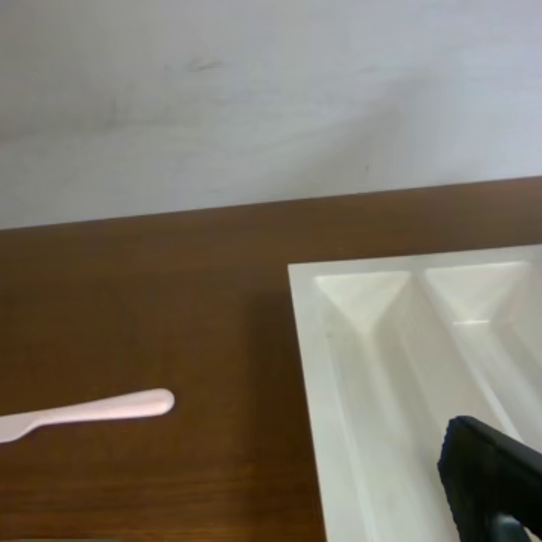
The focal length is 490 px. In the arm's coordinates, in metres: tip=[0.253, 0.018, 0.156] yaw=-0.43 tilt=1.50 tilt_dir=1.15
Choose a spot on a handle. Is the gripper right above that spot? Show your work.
Handle: at (143, 404)
Going straight down, the gripper lands: below the picture
Gap right in the picture ≈ -0.067 m
Gap up in the picture ≈ 0.177 m
Picture right, in the arm's axes = (cos(yaw), sin(yaw)) = (cos(-0.43), sin(-0.43)) = (0.909, -0.417)
Picture up, in the arm's axes = (-sin(yaw), cos(yaw)) = (0.417, 0.909)
Move = gap right · picture right + gap up · picture up = -0.067 · (0.909, -0.417) + 0.177 · (0.417, 0.909) = (0.013, 0.189) m
Goal = tip + move = (0.253, 0.018) + (0.013, 0.189) = (0.266, 0.207) m
Distance to move = √(0.013² + 0.189²) = 0.189 m
Lined up (within 0.02 m)? 0.189 ≥ 0.02, so no
